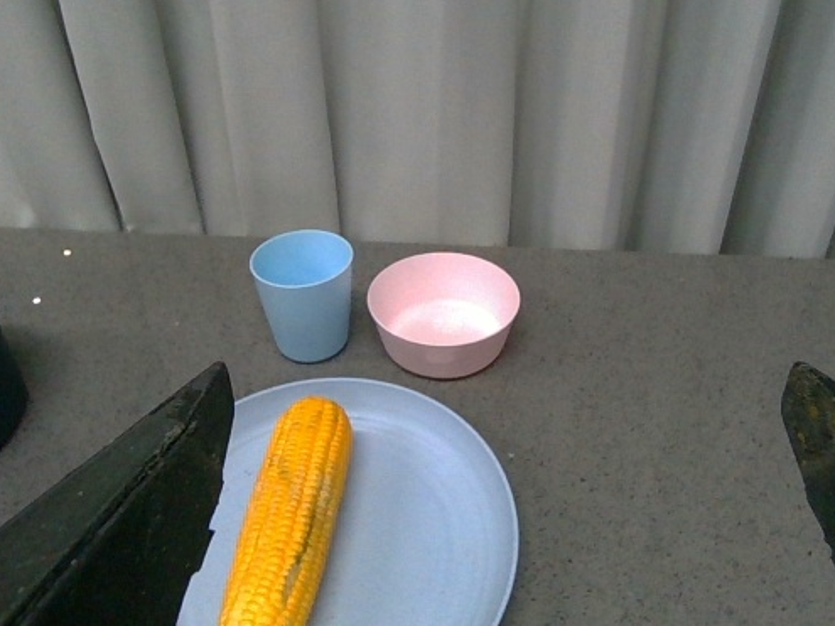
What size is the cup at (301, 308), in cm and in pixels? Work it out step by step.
Real span ≈ 10.5 cm
Edges: (301, 230), (301, 361)
Apparent span = 361 - 230 = 131 px
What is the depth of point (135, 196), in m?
0.682
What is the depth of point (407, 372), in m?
0.524
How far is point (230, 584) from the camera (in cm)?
32.8
